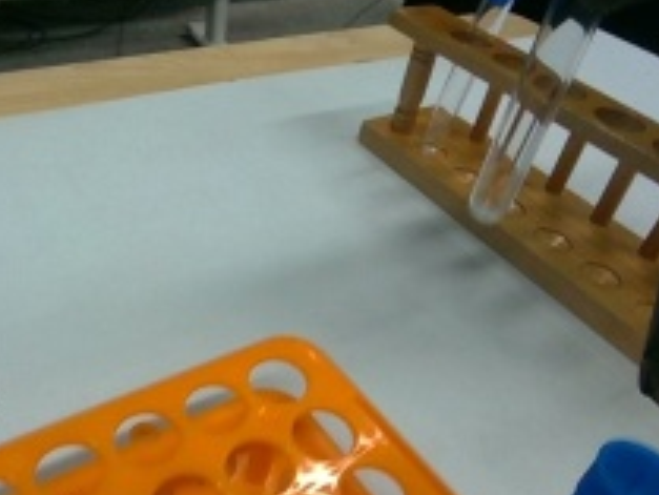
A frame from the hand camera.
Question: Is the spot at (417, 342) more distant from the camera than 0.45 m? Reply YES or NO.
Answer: NO

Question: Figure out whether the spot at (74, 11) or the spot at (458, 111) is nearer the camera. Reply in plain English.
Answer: Measured from the camera, the closer of the spot at (458, 111) and the spot at (74, 11) is the spot at (458, 111).

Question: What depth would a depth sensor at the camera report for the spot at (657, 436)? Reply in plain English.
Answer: The spot at (657, 436) is at a depth of 0.293 m.

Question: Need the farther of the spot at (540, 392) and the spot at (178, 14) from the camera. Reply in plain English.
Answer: In terms of distance to the camera, between the spot at (540, 392) and the spot at (178, 14) the larger belongs to the spot at (178, 14).

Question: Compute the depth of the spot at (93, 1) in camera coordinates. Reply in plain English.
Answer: In this image, the depth of the spot at (93, 1) is roughly 2.100 m.

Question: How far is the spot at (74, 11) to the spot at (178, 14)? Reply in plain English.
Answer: Measured in 3D, the distance from the spot at (74, 11) to the spot at (178, 14) is 0.326 m.

